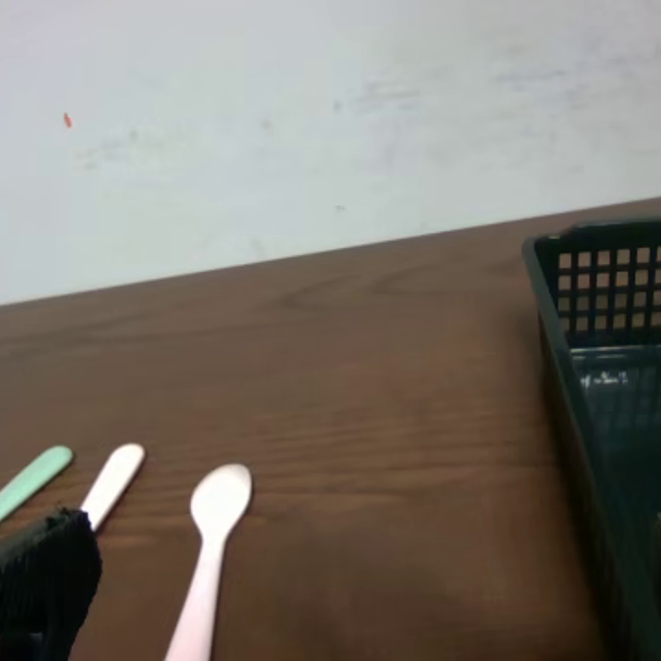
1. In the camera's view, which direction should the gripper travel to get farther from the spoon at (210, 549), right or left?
right
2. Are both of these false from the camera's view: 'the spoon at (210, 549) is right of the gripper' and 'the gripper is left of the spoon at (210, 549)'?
yes
